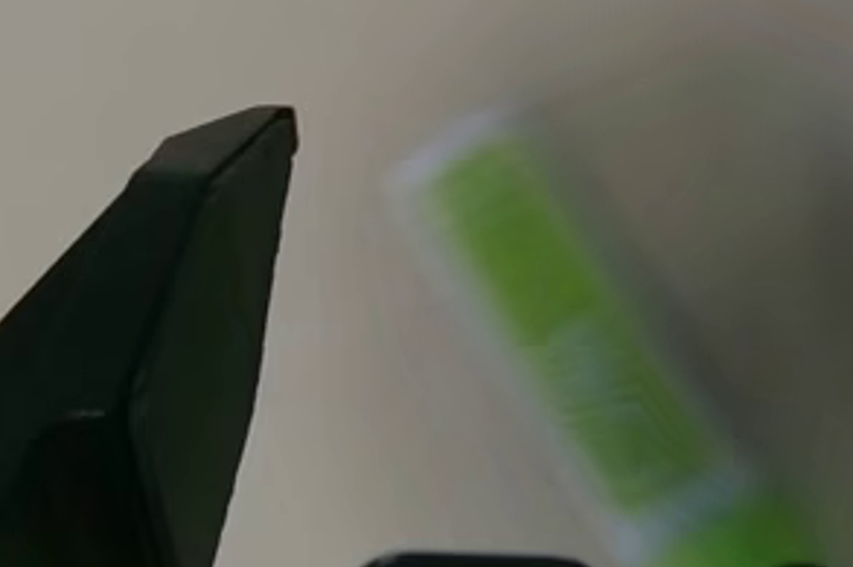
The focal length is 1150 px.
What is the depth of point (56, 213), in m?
0.231
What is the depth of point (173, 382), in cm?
8.5
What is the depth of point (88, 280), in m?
0.087
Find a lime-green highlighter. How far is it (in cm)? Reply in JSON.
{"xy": [694, 519], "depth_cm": 17.3}
